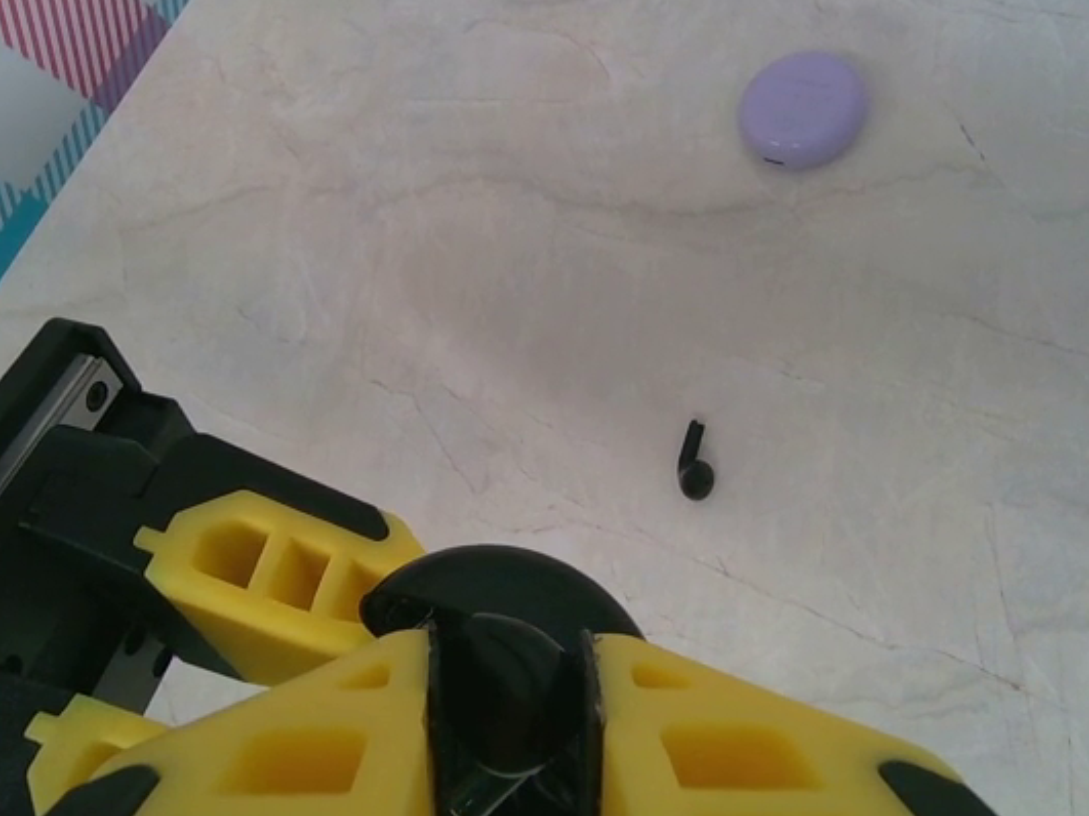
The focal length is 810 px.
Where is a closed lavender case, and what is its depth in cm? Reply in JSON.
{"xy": [802, 109], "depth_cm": 32.5}
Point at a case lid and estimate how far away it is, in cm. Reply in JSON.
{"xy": [501, 595], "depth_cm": 11.4}
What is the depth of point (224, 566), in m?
0.132
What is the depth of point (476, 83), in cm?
43.3
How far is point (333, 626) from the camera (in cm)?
12.7
